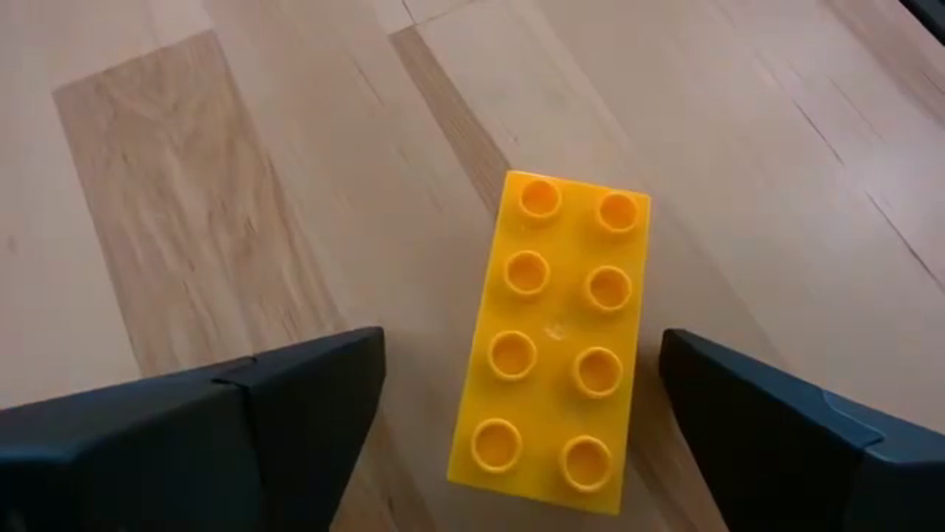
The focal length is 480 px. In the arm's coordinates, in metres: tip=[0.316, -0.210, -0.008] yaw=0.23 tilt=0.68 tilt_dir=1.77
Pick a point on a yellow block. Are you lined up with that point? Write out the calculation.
Yellow block: at (561, 348)
Going straight down, the gripper lands at: (521, 353)
Gap right in the picture ≈ 0.004 m
Gap up in the picture ≈ -0.004 m
Picture right, in the arm's axes = (cos(yaw), sin(yaw)) = (cos(0.23), sin(0.23)) = (0.974, 0.228)
Picture up, in the arm's axes = (-sin(yaw), cos(yaw)) = (-0.228, 0.974)
Move = gap right * picture right + gap up * picture up = 0.004 * (0.974, 0.228) + (-0.004) * (-0.228, 0.974) = (0.005, -0.003) m
New position = tip + move = (0.316, -0.210) + (0.005, -0.003) = (0.321, -0.213) m
Distance to move = sqrt(0.005^2 + (-0.003)^2) = 0.006 m
Lined up (within 0.02 m)? 0.006 < 0.02, so yes
